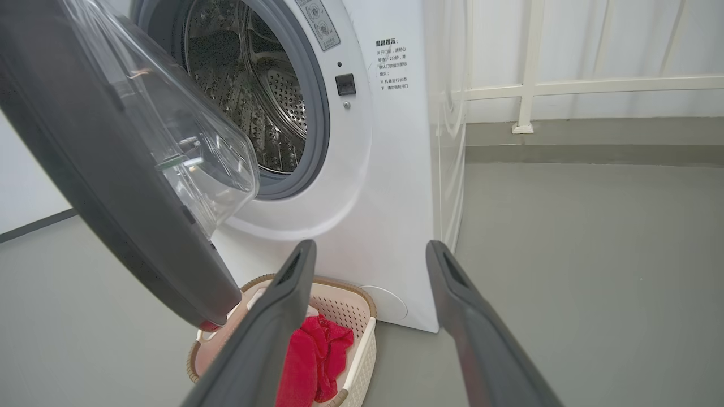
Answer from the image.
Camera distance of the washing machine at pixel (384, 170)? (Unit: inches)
Maybe 15.4 inches.
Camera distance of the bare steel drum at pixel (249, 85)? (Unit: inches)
Maybe 32.6 inches.
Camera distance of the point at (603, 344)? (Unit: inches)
Maybe 20.5 inches.
